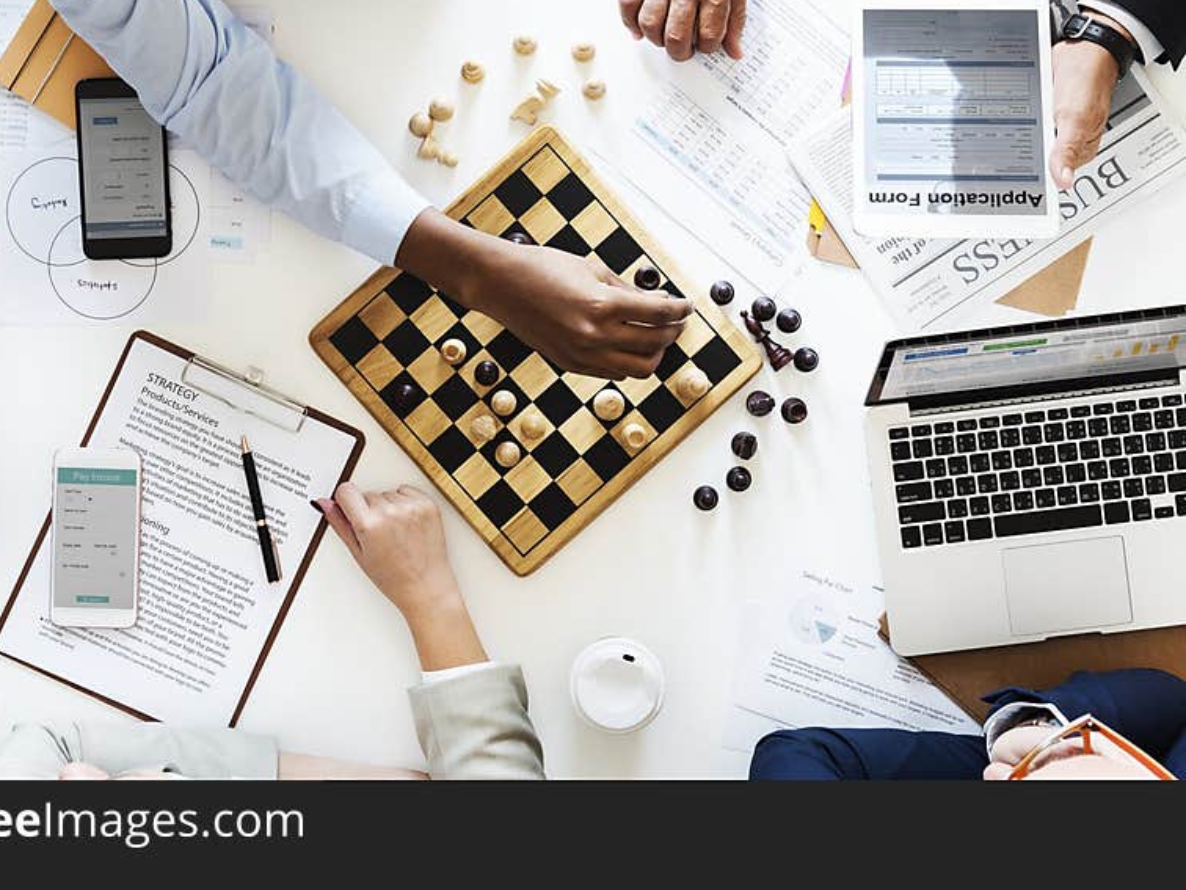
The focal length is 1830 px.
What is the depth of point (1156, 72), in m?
1.578
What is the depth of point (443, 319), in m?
1.583
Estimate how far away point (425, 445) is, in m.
1.578
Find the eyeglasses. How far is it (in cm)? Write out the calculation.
Location: (1087, 746)
Edge pixels: (1031, 749), (1175, 777)
Apparent size = sqrt((1175 - 1031)^2 + (777 - 749)^2) = 147 px
True size ≈ 11.2 cm
Depth = focal length * true size / apparent size = 1830 * 11.2 / 147 = 139.4 cm
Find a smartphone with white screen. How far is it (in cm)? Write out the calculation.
Location: (121, 173)
Edge pixels: (107, 79), (134, 258)
Apparent size = sqrt((134 - 107)^2 + (258 - 79)^2) = 181 px
True size ≈ 15.6 cm
Depth = focal length * true size / apparent size = 1830 * 15.6 / 181 = 157.7 cm
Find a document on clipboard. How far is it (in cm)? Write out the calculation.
Location: (190, 537)
Edge pixels: (124, 710), (256, 371)
Apparent size = sqrt((256 - 124)^2 + (710 - 371)^2) = 364 px
True size ≈ 31.6 cm
Depth = focal length * true size / apparent size = 1830 * 31.6 / 364 = 158.9 cm
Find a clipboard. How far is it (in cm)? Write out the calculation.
Location: (240, 401)
Edge pixels: (77, 689), (262, 375)
Apparent size = sqrt((262 - 77)^2 + (689 - 375)^2) = 364 px
True size ≈ 31.6 cm
Depth = focal length * true size / apparent size = 1830 * 31.6 / 364 = 158.9 cm
